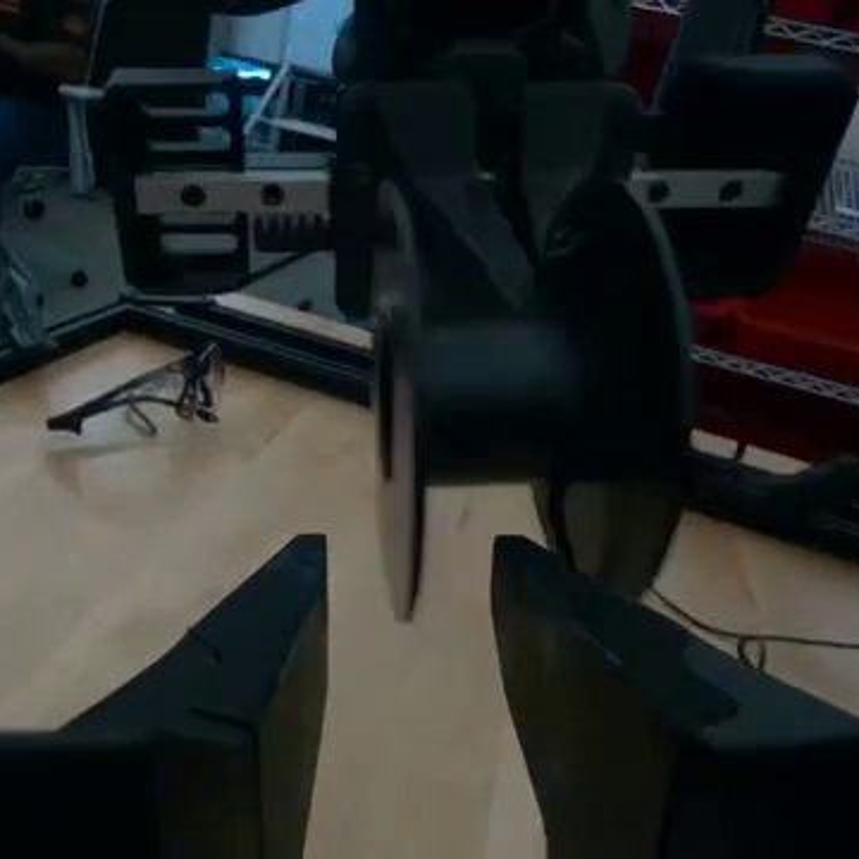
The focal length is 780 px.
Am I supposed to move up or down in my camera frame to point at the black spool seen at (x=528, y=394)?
Up
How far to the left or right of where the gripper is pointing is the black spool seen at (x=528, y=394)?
Right 1.8 cm
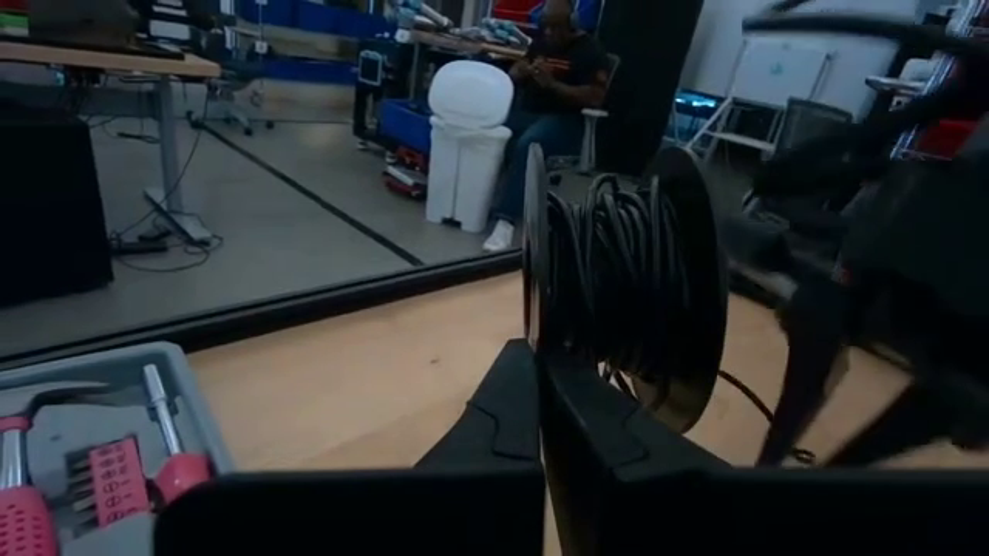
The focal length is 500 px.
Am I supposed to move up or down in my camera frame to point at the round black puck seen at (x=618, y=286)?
Up
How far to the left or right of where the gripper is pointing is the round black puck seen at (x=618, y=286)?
Right 1.9 cm
